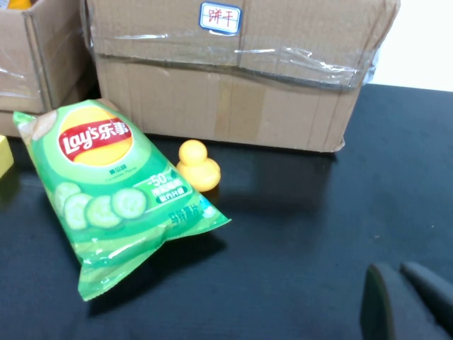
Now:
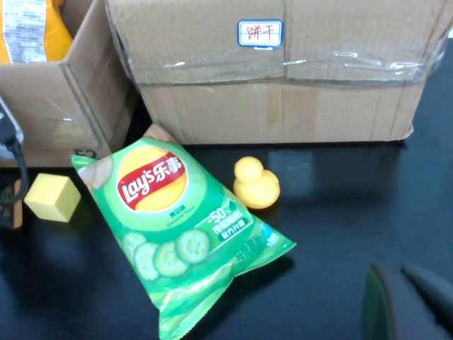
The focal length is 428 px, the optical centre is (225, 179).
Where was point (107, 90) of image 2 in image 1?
[62, 60]
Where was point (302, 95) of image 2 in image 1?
[251, 91]
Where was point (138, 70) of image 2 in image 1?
[99, 39]
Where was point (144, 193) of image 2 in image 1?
[85, 147]
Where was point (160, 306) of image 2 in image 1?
[84, 256]
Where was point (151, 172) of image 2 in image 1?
[96, 130]
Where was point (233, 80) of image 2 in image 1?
[190, 64]
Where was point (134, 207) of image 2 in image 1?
[72, 159]
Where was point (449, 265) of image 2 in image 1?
[371, 256]
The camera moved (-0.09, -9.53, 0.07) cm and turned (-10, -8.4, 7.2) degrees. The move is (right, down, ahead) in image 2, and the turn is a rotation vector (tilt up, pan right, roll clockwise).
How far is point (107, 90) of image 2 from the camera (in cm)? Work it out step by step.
Same point in image 1: (62, 60)
Lens distortion: small
Corrected for the turn = (62, 60) rotated by (10, 8.4, -7.2) degrees = (105, 1)
Disparity in y = 1 − 90 = -89 px
Pixels from centre = 1 − 179 = -178 px
Depth = (focal length × move down − pixels from centre × move ahead) / disparity = (428 × (-9.53) − (-178) × 0.07) / (-89) = (-4078.84 − (-12.46)) / (-89) = -4066.38 / (-89) = 45.7 cm
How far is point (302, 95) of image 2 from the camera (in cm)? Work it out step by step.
Same point in image 1: (251, 91)
Lens distortion: small
Corrected for the turn = (251, 91) rotated by (10, 8.4, -7.2) degrees = (301, 0)
Disparity in y = 0 − 95 = -95 px
Pixels from centre = 0 − 179 = -179 px
Depth = (focal length × move down − pixels from centre × move ahead) / disparity = (428 × (-9.53) − (-179) × 0.07) / (-95) = (-4078.84 − (-12.53)) / (-95) = -4066.31 / (-95) = 42.8 cm
